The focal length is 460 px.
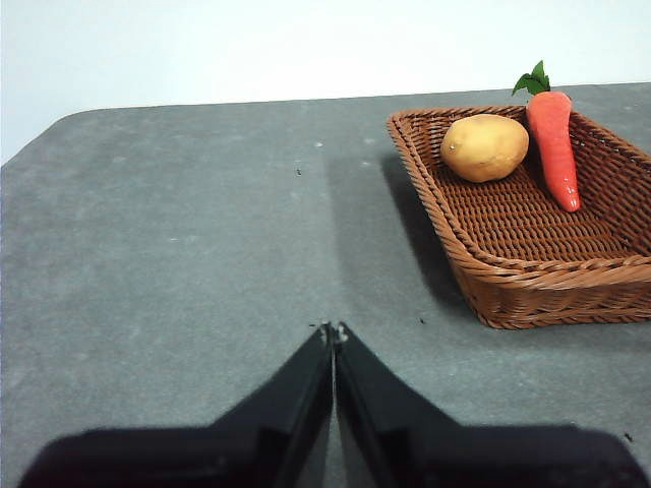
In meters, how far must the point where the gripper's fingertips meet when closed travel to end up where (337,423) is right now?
0.128

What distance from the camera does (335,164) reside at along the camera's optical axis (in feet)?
1.710

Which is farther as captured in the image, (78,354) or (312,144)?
(312,144)

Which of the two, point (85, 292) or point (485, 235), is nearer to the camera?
point (85, 292)

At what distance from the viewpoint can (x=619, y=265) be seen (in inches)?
9.65

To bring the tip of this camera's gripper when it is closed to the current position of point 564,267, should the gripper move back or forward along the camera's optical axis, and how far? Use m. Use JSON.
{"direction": "forward", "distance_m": 0.109}

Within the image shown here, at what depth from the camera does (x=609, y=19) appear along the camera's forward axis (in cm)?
73.1

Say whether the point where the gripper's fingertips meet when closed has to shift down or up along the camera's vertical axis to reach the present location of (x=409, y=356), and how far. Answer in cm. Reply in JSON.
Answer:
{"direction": "down", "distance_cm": 4.1}

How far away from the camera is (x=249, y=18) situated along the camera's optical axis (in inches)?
26.23

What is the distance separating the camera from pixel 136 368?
0.272 metres

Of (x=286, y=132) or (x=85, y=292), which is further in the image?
(x=286, y=132)

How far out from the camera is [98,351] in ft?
0.933

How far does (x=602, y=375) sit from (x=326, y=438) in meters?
0.213

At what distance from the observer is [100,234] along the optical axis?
39.7 centimetres

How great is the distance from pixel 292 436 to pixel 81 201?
1.468 ft

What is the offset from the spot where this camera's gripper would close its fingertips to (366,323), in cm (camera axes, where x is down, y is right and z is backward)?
(2.5, 2.2, -16.9)

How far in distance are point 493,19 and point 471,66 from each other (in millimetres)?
72

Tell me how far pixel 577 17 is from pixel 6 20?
834mm

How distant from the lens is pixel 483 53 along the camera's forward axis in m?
0.737

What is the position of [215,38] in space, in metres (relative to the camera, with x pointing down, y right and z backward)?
(-0.301, -0.171, -0.675)

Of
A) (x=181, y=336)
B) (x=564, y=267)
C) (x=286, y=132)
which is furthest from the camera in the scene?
(x=286, y=132)

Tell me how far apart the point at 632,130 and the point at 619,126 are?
0.017m

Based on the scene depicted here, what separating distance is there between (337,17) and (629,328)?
576 millimetres

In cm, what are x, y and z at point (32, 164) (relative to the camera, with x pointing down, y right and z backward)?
(-9.2, -34.2, -52.8)

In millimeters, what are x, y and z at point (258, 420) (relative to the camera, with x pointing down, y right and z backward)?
(30, -13, -80)

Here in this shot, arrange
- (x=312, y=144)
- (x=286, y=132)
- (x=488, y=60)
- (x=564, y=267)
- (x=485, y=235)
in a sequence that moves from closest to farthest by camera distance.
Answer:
(x=564, y=267) < (x=485, y=235) < (x=312, y=144) < (x=286, y=132) < (x=488, y=60)

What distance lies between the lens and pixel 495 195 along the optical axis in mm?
424
